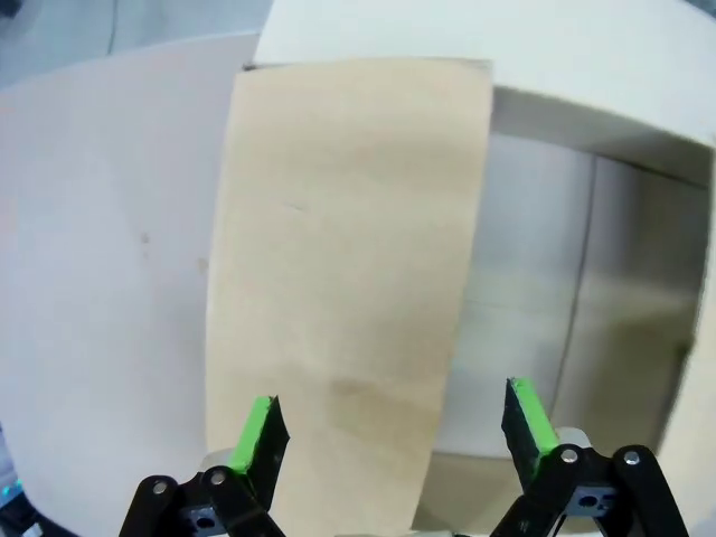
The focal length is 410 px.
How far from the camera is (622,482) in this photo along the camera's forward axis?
0.244ft

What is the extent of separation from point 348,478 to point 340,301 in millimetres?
80

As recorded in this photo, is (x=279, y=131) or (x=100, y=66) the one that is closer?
(x=279, y=131)

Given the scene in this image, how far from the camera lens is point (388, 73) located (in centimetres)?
14.6

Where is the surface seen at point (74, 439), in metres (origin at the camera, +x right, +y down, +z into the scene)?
(-0.320, 0.185, 0.351)

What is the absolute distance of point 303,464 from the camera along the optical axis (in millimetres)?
176

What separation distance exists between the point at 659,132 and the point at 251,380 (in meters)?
0.251

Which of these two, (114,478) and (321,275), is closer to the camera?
(321,275)

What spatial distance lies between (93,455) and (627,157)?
1.882 ft

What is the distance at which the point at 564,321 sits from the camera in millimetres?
274

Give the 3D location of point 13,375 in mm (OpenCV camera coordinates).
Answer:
(-419, 123, 354)

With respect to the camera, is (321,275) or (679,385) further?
(679,385)

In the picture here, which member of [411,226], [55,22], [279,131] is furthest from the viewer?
[55,22]

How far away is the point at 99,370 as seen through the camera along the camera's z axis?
331 millimetres

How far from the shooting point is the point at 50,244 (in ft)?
1.050

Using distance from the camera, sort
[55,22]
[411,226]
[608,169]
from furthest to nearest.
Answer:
[55,22] > [608,169] > [411,226]

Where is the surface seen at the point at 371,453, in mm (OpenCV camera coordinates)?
(6, 75, 160)

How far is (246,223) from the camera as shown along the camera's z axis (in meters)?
0.181

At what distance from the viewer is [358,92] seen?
15.2 centimetres

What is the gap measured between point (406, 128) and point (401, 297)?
0.208 feet

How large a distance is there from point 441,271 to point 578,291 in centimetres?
18.3

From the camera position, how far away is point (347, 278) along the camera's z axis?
0.160 m
